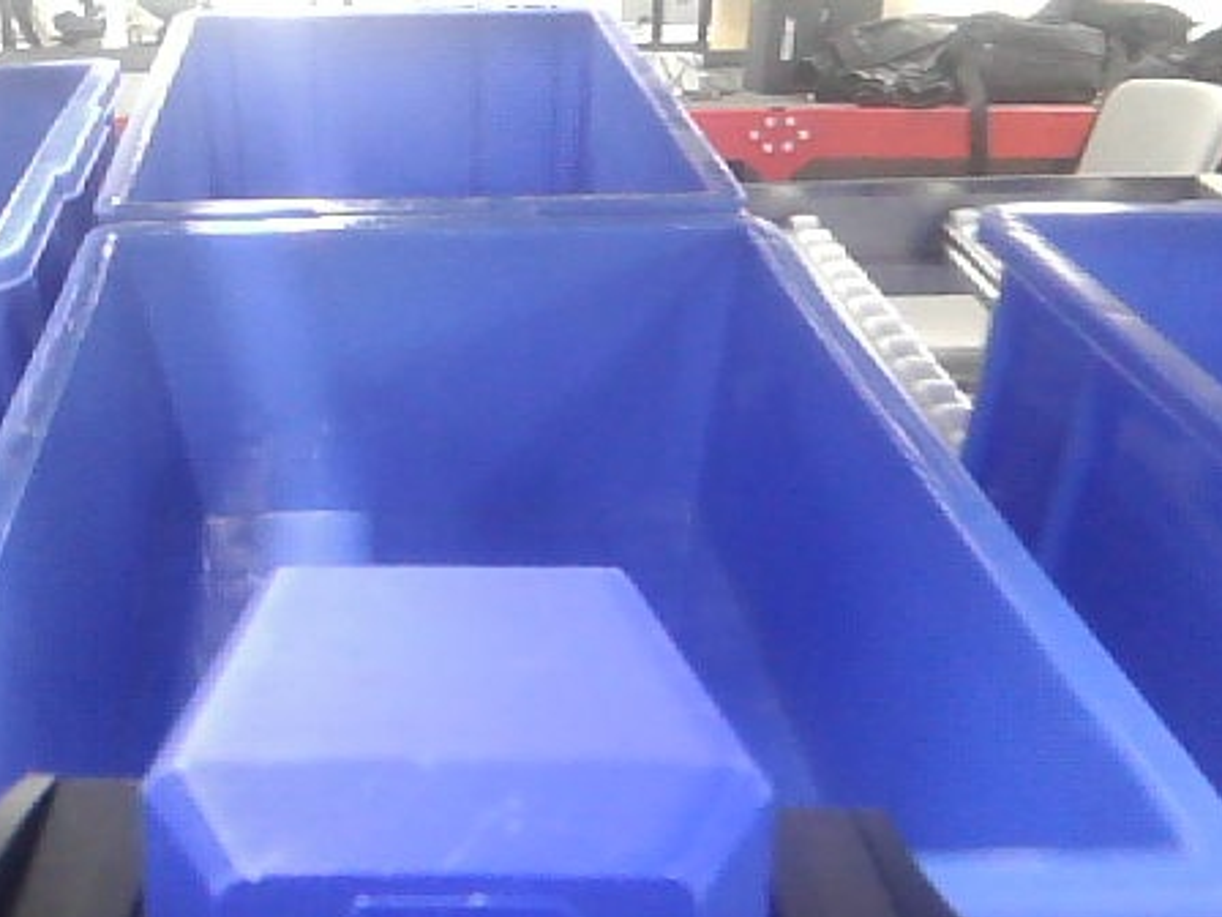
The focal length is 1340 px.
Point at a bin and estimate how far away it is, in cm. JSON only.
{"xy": [328, 110], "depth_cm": 107.8}
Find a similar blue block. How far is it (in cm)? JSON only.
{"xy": [1146, 416], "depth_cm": 56.4}
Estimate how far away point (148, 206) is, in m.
0.706
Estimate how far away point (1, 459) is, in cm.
48.6
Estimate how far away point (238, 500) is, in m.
0.759
